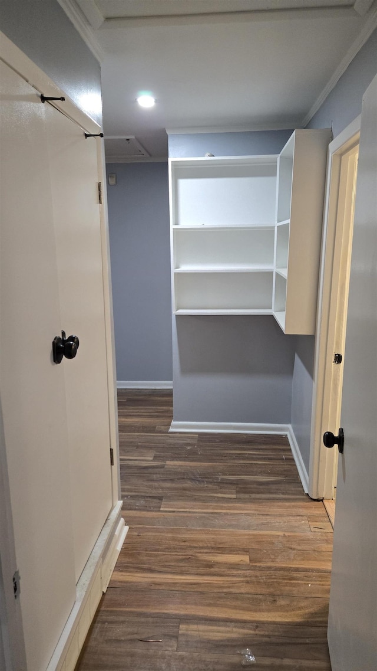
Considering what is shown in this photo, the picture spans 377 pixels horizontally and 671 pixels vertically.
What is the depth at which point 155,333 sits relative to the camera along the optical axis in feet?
14.8

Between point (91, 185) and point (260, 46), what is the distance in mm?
986

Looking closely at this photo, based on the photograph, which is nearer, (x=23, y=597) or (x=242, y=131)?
(x=23, y=597)

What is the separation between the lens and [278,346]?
3469 mm

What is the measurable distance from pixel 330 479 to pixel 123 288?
284 cm

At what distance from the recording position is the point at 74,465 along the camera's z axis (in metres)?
1.55

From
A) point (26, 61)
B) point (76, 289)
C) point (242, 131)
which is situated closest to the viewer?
point (26, 61)

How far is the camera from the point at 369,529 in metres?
1.06

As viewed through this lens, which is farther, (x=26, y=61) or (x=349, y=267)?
(x=349, y=267)

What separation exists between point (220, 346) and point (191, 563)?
182cm

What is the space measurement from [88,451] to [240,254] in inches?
87.3

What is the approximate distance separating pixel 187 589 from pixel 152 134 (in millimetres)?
3113

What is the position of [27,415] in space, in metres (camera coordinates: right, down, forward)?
(-0.44, 0.22, 1.13)

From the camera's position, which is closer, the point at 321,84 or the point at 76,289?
the point at 76,289

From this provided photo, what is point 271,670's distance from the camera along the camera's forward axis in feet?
5.03

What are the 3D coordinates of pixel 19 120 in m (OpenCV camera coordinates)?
(-0.44, -0.56, 1.07)

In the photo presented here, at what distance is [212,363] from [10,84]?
2.76 m

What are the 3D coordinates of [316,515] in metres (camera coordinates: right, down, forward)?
(0.76, 1.06, 2.44)

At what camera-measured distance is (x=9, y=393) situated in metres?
1.04

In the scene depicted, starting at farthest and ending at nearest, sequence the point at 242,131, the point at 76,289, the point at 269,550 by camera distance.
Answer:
the point at 242,131 > the point at 269,550 > the point at 76,289

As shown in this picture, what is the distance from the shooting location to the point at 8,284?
40.6 inches

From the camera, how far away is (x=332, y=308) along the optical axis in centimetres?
234

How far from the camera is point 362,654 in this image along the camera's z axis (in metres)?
1.10
